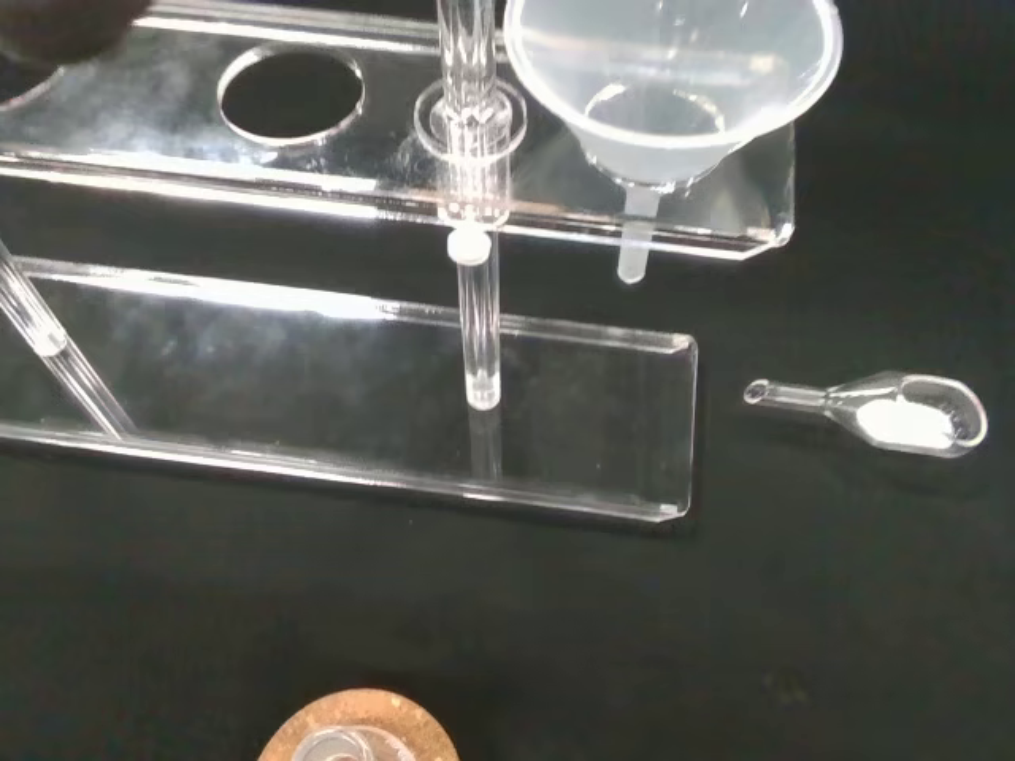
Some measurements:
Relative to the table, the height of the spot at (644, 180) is 18.6 cm.
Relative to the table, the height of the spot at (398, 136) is 18.1 cm.
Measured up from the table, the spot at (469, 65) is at 20.1 cm.
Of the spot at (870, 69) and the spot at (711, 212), the spot at (711, 212) is higher.
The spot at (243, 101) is 16.9 cm above the table.
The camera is 40.2 cm above the table.
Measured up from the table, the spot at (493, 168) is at 18.1 cm.
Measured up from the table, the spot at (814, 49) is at 22.3 cm.
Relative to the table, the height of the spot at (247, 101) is 16.9 cm.
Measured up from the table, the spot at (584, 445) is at 0.0 cm.
